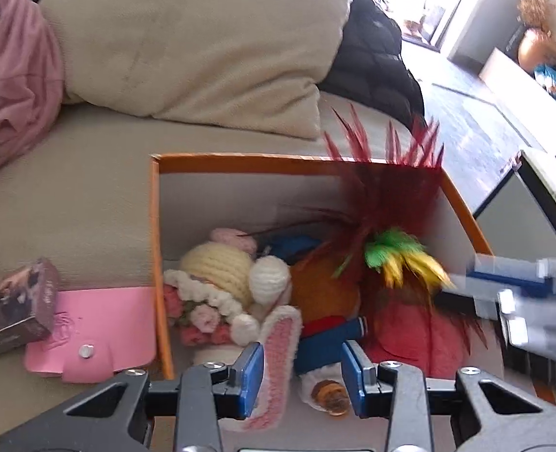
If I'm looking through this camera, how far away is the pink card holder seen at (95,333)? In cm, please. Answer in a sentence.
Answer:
From the lens, the pink card holder seen at (95,333) is about 21.8 centimetres away.
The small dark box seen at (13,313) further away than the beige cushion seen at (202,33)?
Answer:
No.
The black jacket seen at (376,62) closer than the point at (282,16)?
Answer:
No.
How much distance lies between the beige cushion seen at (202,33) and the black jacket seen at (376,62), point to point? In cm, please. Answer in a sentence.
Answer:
distance from the beige cushion seen at (202,33) to the black jacket seen at (376,62) is roughly 32.6 centimetres
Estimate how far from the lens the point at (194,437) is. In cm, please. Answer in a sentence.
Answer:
The estimated depth of the point at (194,437) from the camera is 6.5 centimetres.
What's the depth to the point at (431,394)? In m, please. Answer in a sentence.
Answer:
Along the camera's viewing axis, the point at (431,394) is 0.083 metres out.
